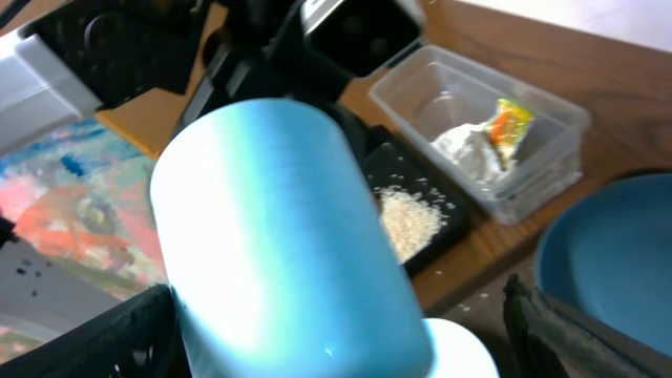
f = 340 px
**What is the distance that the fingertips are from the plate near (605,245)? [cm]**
Roughly 36.7 centimetres

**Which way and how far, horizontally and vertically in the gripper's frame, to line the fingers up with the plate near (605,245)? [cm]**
27.2 centimetres right; 12.2 centimetres down

